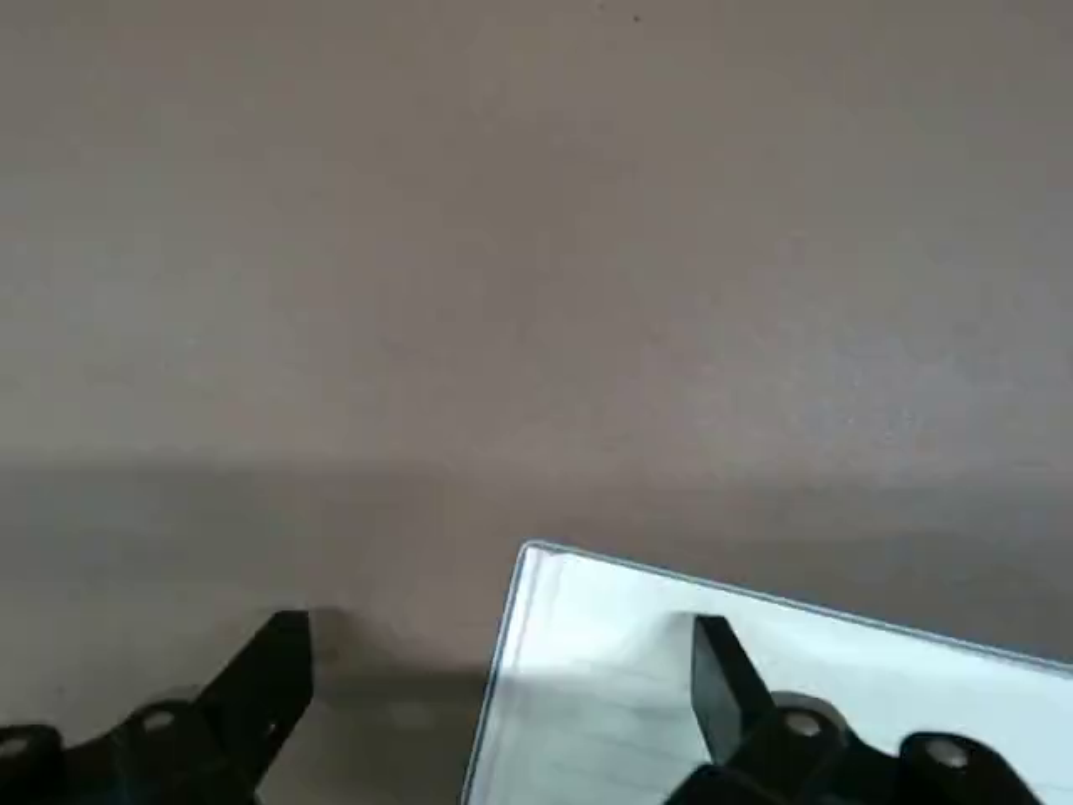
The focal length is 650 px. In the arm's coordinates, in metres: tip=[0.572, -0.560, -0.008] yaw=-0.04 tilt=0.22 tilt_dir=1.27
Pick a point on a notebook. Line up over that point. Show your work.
Notebook: pixel (587, 721)
Where the gripper would land: (505, 622)
Error right in the picture ≈ 0.019 m
Error up in the picture ≈ -0.019 m
Picture right, in the arm's axes = (cos(yaw), sin(yaw)) = (cos(-0.04), sin(-0.04)) = (0.999, -0.040)
Picture up, in the arm's axes = (-sin(yaw), cos(yaw)) = (0.040, 0.999)
Move = error right × picture right + error up × picture up = 0.019 × (0.999, -0.040) + (-0.019) × (0.040, 0.999) = (0.018, -0.020) m
Goal = tip + move = (0.572, -0.560) + (0.018, -0.020) = (0.590, -0.580) m
Length of the move = √(0.018² + (-0.020)²) = 0.027 m
Lined up already (within 0.02 m)? 0.027 ≥ 0.02, so no
